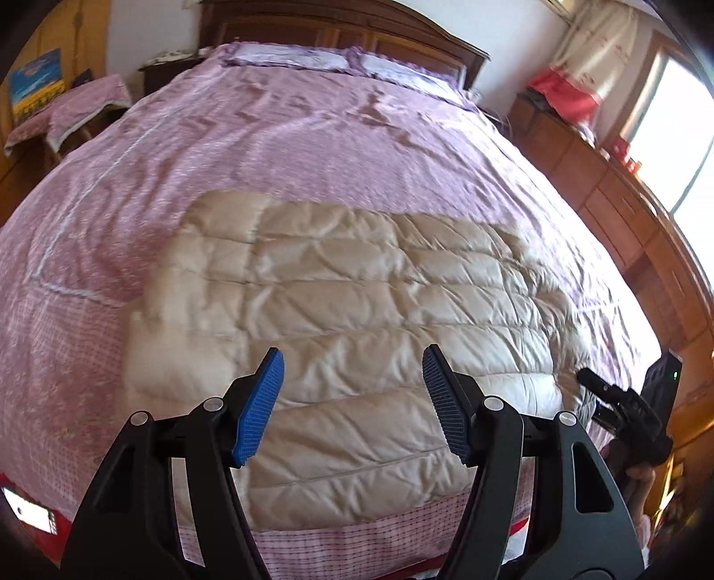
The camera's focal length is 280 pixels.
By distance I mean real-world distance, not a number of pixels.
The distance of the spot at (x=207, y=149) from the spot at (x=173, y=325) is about 15.6 inches.
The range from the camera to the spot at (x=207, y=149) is 15.4 inches.
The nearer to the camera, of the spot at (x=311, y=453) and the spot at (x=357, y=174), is the spot at (x=311, y=453).
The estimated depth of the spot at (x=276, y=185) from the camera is 14.7 inches.
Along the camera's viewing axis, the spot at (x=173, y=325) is 5.5 inches out.
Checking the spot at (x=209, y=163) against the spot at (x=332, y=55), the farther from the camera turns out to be the spot at (x=332, y=55).
